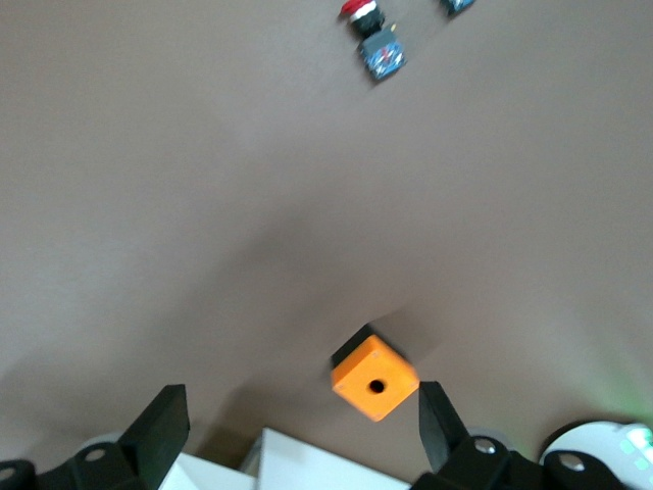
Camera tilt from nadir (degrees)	18
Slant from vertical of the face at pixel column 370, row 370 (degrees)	87
